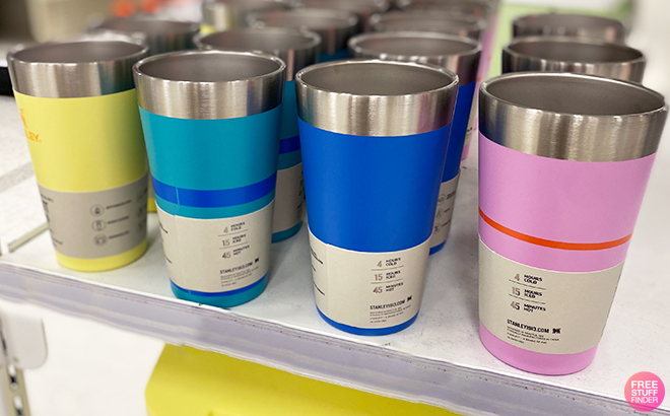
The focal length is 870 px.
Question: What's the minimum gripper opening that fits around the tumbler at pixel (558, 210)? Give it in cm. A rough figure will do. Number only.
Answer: 8

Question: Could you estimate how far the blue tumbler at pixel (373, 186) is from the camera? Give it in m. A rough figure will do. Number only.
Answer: 0.46

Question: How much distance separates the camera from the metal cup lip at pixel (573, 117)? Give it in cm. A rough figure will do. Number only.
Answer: 41

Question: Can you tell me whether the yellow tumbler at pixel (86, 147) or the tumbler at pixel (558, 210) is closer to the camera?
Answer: tumbler

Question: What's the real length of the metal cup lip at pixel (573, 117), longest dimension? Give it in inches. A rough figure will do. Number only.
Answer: 4

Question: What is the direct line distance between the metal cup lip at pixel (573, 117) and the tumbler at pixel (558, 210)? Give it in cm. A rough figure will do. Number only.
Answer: 5

